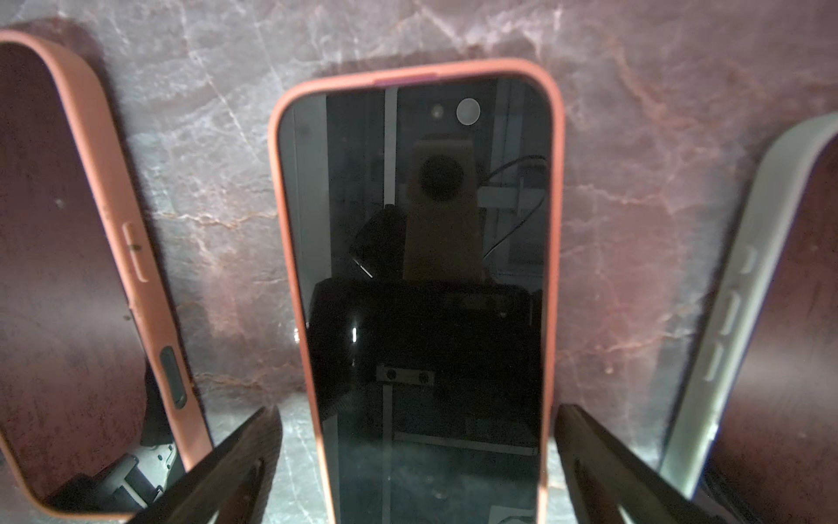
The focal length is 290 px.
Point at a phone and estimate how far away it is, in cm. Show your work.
Pixel: (417, 157)
Edges: (291, 291), (557, 291)
Span in the image = 557 - 291 = 266 px
Real span ≈ 7.5 cm
Distance = focal length × real span / span in the image = 290 × 7.5 / 266 = 8.2 cm
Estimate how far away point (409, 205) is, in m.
0.078
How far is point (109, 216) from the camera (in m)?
0.083
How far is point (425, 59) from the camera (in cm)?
7.9
